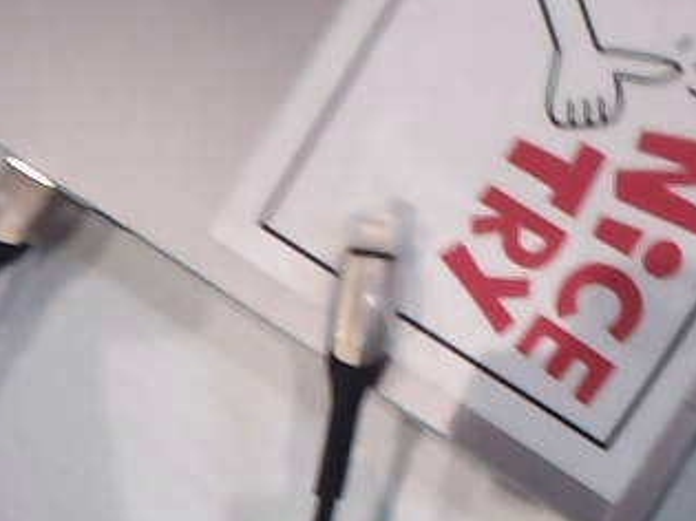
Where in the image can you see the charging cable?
[328, 464]

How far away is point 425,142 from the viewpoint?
18.2 centimetres

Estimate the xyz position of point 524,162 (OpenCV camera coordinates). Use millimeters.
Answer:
(31, -17, 175)

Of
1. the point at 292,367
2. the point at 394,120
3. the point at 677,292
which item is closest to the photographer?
the point at 677,292

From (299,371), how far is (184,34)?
0.231 feet

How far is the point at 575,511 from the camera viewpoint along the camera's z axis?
165mm

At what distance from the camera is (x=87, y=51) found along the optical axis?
207 mm

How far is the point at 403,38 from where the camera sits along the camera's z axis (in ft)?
0.61

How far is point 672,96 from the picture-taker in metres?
0.17

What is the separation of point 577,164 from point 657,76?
0.02 meters

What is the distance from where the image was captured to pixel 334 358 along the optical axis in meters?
0.17

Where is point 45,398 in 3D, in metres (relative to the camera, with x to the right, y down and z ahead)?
(-0.064, 0.030, 0.222)

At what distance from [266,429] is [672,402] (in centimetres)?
8.3

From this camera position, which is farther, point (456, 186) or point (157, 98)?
point (157, 98)

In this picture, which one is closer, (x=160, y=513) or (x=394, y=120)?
(x=394, y=120)

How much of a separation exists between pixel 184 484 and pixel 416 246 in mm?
73

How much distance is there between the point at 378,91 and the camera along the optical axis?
0.19 m

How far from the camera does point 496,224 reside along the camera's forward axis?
0.17 m
